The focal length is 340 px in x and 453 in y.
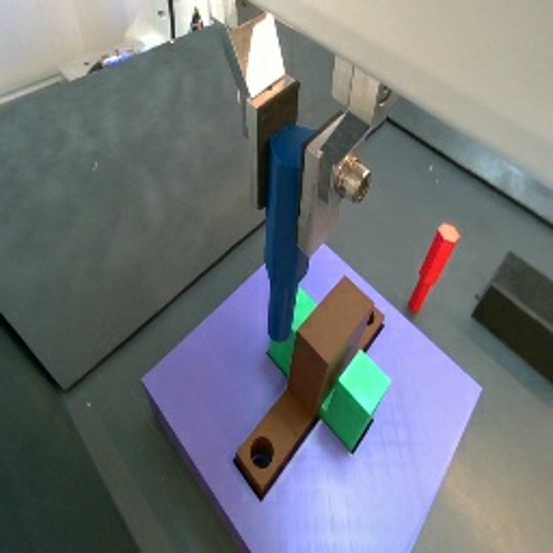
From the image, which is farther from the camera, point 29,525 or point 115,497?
point 115,497

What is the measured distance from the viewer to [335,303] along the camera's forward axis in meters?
0.261

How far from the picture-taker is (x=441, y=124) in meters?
0.619

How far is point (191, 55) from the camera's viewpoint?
0.424 metres

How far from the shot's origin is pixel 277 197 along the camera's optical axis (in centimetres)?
13.7

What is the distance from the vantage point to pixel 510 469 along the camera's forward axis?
13.44 inches

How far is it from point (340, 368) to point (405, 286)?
0.224 metres

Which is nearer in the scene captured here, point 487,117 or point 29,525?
point 487,117

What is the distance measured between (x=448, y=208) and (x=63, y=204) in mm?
542

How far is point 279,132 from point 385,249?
38.7 cm

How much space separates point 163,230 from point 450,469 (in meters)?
0.368

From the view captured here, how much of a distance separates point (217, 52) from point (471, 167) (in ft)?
1.504

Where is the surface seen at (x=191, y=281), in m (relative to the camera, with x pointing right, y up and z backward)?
(-0.099, -0.003, -0.425)

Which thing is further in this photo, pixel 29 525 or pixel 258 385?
pixel 258 385

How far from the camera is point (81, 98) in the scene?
35.3 cm

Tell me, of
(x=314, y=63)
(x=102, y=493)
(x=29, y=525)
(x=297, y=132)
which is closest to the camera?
(x=297, y=132)

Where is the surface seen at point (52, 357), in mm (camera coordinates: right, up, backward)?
(-219, -59, -338)

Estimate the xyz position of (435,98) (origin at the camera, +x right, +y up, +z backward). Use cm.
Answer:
(3.2, 2.6, -6.4)

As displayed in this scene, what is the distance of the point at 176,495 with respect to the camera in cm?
30.9

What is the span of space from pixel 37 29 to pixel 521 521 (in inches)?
39.77

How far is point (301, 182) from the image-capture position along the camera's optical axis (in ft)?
0.429

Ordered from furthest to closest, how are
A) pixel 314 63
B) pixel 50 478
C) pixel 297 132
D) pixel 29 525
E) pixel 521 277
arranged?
1. pixel 314 63
2. pixel 521 277
3. pixel 50 478
4. pixel 29 525
5. pixel 297 132

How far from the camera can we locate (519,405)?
37.9cm
